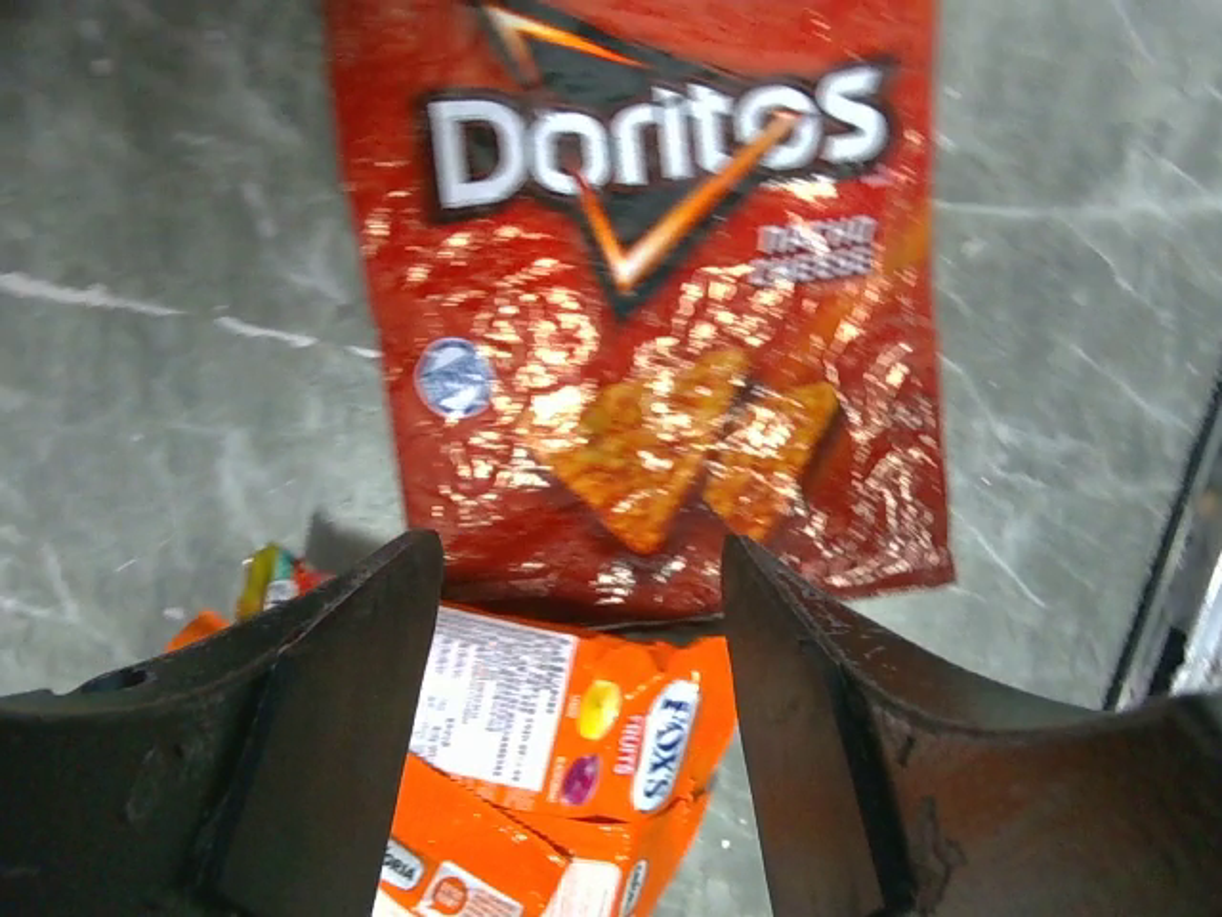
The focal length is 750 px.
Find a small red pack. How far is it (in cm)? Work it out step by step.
Pixel: (642, 218)
Edges: (374, 312), (930, 295)
Size in pixels = √((930 - 374)² + (312 - 295)²) = 556 px
True size ≈ 16.9 cm
Distance from the camera = focal length · true size / size in pixels = 750 · 16.9 / 556 = 22.8 cm
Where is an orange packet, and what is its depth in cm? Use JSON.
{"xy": [625, 860], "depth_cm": 23.5}
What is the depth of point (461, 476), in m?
0.23
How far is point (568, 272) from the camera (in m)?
0.21
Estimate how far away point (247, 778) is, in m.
0.07
